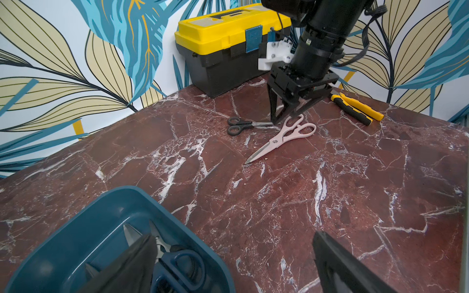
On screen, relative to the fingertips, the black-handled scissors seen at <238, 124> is higher.
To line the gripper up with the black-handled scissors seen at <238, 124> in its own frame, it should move 1.2 cm to the right and 6.0 cm down.
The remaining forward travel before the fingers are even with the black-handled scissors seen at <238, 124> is 34.3 cm.
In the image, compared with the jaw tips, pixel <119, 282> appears lower.
